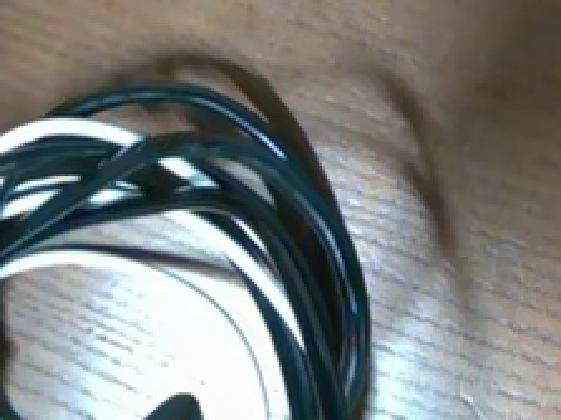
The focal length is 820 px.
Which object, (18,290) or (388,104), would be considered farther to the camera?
(18,290)

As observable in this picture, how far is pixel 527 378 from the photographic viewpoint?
17.2 cm

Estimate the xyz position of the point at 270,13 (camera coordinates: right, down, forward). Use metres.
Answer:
(-0.002, -0.042, 0.175)

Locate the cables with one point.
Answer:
[89, 338]

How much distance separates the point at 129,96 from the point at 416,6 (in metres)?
0.06

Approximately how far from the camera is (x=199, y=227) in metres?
0.18

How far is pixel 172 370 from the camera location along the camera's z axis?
188 mm

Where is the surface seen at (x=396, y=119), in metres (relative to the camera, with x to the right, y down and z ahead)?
(0.025, -0.019, 0.172)

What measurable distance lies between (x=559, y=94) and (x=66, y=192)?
4.11 inches

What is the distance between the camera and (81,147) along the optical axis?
0.555 feet

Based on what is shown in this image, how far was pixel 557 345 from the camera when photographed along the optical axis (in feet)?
0.56

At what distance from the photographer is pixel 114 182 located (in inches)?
6.75

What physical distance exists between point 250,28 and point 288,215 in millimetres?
41

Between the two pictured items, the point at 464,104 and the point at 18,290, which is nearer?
the point at 464,104

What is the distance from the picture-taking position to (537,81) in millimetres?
165

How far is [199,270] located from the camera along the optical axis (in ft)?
0.60

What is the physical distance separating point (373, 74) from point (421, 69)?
0.01m

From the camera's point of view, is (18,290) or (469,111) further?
(18,290)
